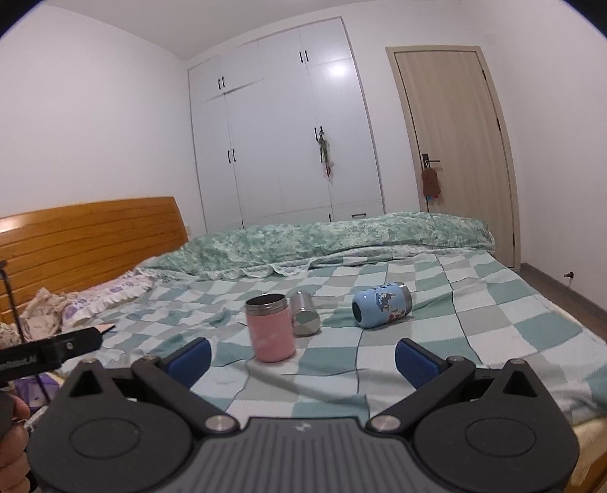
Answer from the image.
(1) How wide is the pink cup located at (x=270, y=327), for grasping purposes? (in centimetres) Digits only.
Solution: 7.7
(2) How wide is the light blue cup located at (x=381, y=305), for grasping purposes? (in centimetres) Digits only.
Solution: 7.9
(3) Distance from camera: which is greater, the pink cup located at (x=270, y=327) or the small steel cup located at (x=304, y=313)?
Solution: small steel cup
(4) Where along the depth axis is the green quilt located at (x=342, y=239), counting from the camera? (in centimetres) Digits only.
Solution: 118.7
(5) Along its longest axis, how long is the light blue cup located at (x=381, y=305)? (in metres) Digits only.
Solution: 0.130
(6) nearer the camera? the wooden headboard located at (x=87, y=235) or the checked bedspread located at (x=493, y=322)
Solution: checked bedspread
